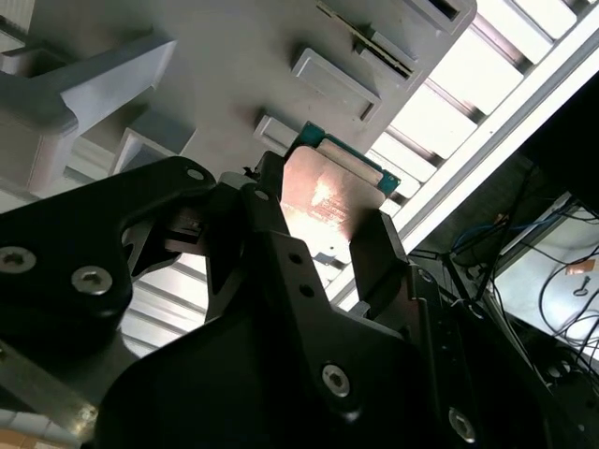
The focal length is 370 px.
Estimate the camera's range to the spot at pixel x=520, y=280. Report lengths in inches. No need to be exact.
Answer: The spot at pixel x=520, y=280 sits about 50 inches away.
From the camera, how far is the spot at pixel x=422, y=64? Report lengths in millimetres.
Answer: 228 millimetres or so.
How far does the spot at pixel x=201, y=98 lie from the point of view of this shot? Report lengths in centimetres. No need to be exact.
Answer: It's roughly 24 centimetres from the lens.
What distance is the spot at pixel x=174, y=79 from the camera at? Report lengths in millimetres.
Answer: The depth is 235 millimetres.
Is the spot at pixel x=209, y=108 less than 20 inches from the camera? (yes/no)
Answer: yes
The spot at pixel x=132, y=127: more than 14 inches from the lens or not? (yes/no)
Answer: no
